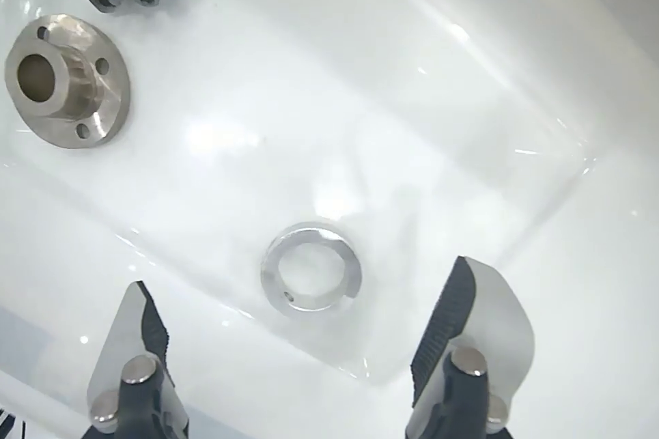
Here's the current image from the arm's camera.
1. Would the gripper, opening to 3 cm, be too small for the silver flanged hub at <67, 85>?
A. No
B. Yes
B
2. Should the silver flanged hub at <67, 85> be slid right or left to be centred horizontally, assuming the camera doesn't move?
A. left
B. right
B
